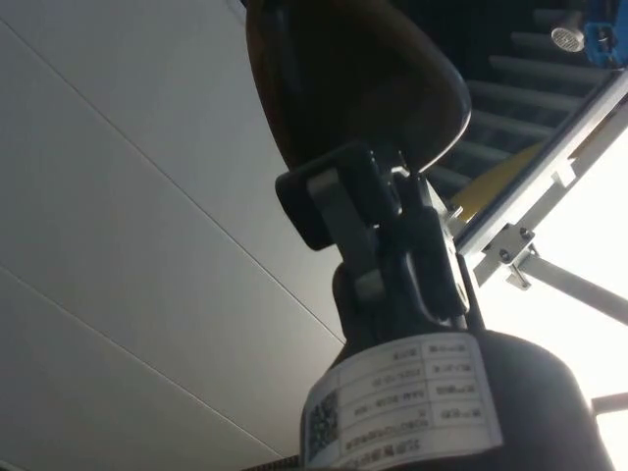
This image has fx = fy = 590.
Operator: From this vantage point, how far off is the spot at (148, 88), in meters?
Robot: It's about 1.395 meters away.
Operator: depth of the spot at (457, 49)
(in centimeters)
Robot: I'd estimate 288.4 centimeters.
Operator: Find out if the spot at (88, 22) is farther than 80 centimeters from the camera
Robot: yes
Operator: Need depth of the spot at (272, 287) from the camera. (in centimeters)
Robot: It's about 175.6 centimeters away.
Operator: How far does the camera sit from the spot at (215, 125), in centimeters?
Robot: The camera is 149.4 centimeters from the spot at (215, 125).
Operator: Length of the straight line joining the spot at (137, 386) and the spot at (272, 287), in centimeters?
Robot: Approximately 46.7 centimeters.
